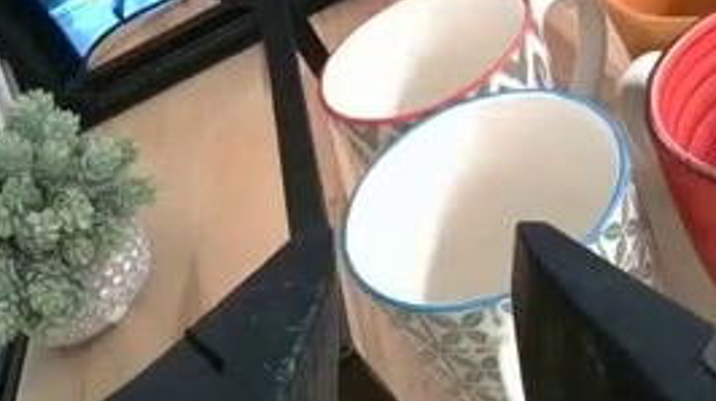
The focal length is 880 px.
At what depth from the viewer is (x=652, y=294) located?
0.086 m

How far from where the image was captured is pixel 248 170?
0.599m

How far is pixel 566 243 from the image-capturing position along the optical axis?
0.100 meters

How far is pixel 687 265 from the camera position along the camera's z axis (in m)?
0.334

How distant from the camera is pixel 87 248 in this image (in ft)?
1.552

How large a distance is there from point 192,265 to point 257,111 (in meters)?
0.151

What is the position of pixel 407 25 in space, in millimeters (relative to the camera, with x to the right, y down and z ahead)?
(20, -70, 347)

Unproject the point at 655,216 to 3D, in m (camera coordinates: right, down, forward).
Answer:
(0.120, 0.006, 0.358)

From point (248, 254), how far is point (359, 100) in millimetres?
226

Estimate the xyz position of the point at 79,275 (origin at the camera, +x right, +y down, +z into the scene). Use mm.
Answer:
(-151, 40, 478)

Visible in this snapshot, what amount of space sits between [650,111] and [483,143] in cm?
5.0

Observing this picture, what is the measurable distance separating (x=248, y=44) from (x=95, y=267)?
0.308 meters

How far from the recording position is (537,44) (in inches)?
11.88

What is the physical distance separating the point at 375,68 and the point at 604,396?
0.881ft

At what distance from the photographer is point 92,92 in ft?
2.539

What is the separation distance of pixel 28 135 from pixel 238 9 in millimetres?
320

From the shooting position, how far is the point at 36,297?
45.9cm

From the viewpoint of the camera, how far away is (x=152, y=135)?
697 millimetres
